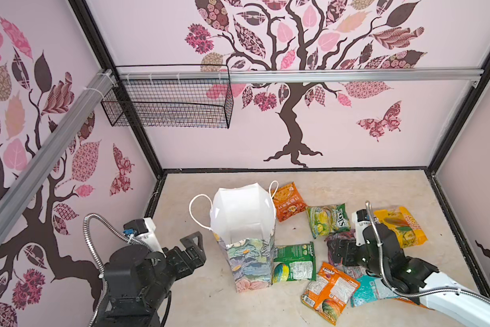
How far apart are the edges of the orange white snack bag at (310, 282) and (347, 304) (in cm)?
12.4
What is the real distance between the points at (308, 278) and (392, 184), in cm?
55.0
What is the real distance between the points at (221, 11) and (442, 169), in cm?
103.4
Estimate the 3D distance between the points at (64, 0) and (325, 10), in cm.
68.2
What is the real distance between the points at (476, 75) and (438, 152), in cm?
32.7
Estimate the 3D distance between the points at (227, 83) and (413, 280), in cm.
77.1
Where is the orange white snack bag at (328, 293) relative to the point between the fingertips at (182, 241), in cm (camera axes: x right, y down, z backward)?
36.7, 18.5, -19.7
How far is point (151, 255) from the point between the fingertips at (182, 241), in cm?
20.5
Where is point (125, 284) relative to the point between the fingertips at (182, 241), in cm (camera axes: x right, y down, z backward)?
-0.2, 2.8, 23.1
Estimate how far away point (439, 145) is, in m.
1.19
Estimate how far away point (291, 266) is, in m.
0.92
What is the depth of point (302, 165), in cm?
125.5
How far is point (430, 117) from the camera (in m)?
1.13
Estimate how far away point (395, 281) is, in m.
0.59
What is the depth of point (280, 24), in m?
0.84
